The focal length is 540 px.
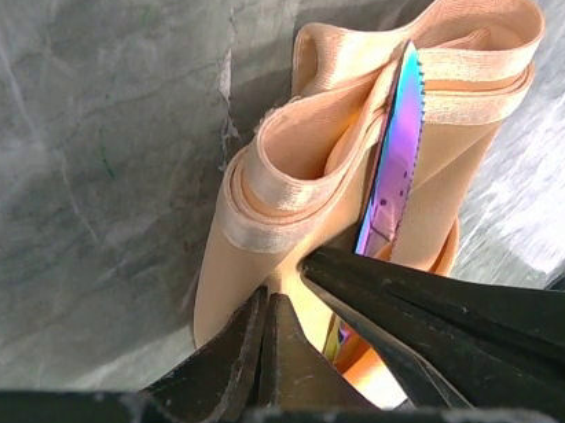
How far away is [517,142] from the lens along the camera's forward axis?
21.2cm

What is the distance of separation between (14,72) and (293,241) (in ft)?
0.17

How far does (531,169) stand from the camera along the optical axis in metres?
0.24

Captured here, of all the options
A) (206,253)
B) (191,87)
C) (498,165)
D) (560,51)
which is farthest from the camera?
(498,165)

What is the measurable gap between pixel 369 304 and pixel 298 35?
0.06 metres

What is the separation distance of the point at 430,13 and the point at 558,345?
0.232ft

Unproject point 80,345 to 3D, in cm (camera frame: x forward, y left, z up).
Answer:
(11.9, 4.5, -3.0)

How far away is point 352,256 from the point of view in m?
0.14

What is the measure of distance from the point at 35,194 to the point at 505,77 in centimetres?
10.1

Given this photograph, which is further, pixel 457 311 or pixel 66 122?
pixel 457 311

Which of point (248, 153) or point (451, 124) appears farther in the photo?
point (451, 124)

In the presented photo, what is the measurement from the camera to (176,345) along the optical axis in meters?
0.14

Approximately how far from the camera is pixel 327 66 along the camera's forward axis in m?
0.10

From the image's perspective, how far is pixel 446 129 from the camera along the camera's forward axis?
0.426 ft

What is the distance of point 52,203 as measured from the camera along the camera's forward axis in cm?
9.2

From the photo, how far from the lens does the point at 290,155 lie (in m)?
0.10

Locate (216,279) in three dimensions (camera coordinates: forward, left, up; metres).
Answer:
(0.120, 0.015, -0.015)

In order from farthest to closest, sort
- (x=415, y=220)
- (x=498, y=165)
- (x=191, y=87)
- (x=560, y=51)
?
1. (x=498, y=165)
2. (x=560, y=51)
3. (x=415, y=220)
4. (x=191, y=87)

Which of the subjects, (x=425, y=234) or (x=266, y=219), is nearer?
(x=266, y=219)

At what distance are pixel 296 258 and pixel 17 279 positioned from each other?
6.6 cm

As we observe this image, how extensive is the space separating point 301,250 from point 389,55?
0.05 m

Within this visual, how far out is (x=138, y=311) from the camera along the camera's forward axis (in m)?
0.12

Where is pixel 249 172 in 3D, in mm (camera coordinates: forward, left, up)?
(96, 6, 7)
